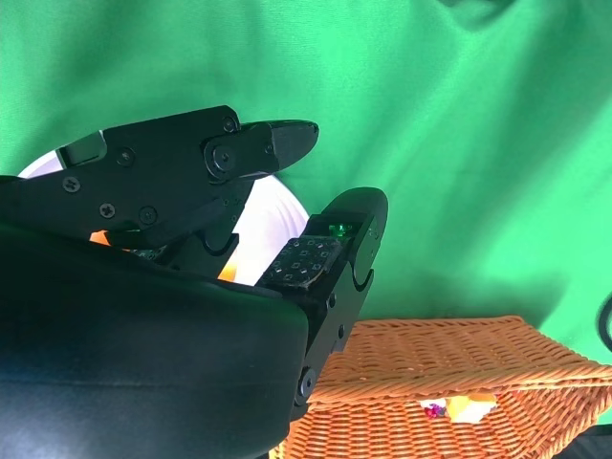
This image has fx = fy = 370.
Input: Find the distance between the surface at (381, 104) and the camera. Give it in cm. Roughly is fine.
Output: 22 centimetres.
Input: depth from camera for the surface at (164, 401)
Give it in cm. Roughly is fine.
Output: 7 centimetres.
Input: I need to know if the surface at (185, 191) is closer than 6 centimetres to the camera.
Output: No.
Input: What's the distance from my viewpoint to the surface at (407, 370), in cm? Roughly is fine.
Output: 28 centimetres.
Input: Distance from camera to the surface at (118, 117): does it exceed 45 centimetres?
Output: No.
